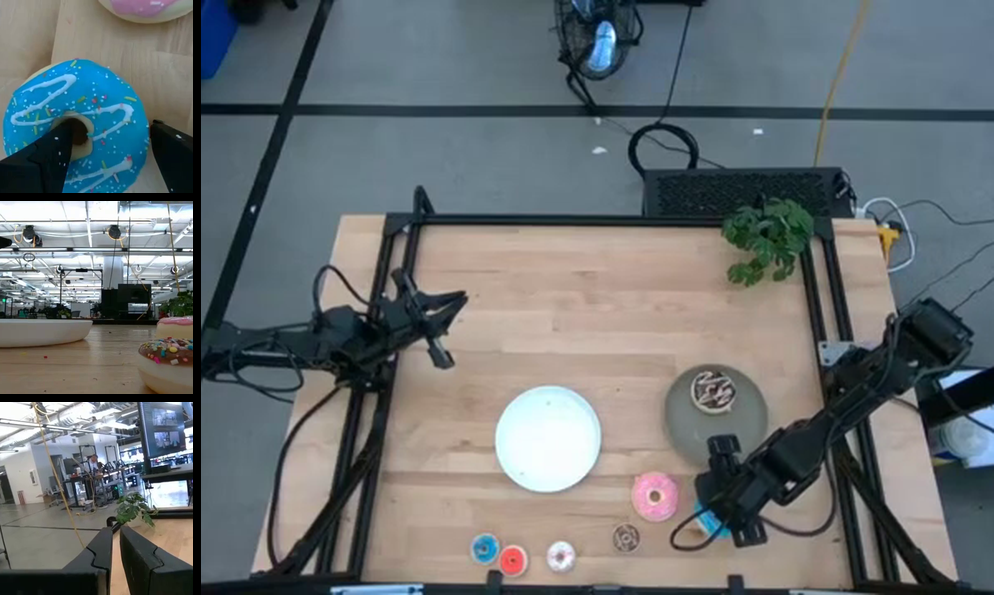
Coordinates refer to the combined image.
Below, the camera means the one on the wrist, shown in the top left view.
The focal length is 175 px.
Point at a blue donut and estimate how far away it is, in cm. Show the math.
Position in the image: (99, 102)
Endpoints: (19, 87), (142, 167)
Size in pixels = sqrt((142 - 19)^2 + (167 - 87)^2) = 147 px
Physical size ≈ 7.5 cm
Depth = focal length * physical size / size in pixels = 175 * 7.5 / 147 = 8.9 cm
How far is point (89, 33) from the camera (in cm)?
11.1
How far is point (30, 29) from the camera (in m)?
0.117
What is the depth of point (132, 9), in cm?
8.7
